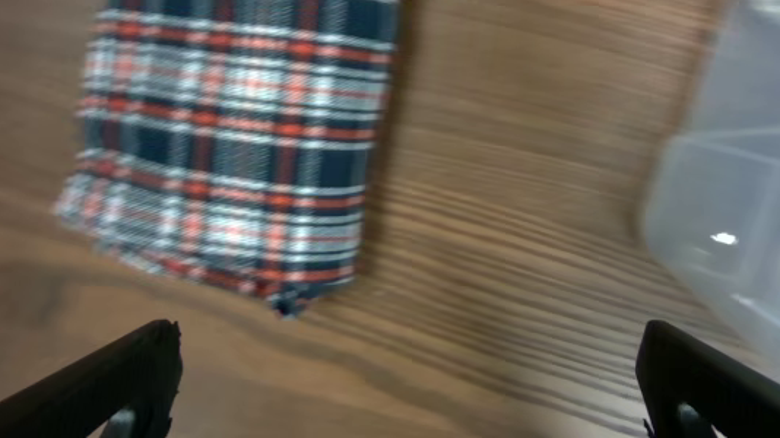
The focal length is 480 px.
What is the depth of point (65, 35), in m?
0.270
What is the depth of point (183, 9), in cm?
22.5
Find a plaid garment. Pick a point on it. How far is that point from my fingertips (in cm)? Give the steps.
Where the fingertips would meet: at (408, 344), depth ≈ 9.5 cm
Plaid garment: at (244, 104), depth ≈ 22.4 cm
Forward = object depth - fingertip depth = 22.4 - 9.5 = 12.9 cm
Right of the fingertips ≈ -7.9 cm
Down from the fingertips ≈ -6.8 cm
Total distance = √(forward² + right² + down²) = √(12.9² + (-7.9)² + (-6.8)²) = 16.6 cm
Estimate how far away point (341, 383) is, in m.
0.299
